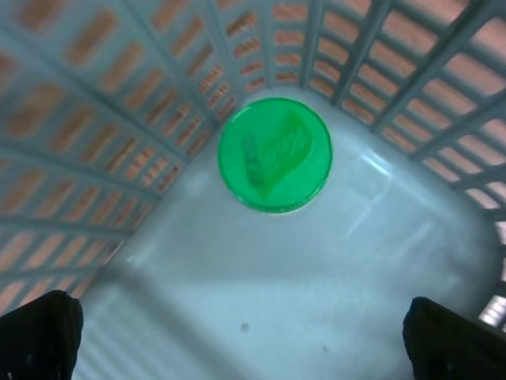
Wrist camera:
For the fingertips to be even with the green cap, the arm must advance 4 inches.
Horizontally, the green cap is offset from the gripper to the right.
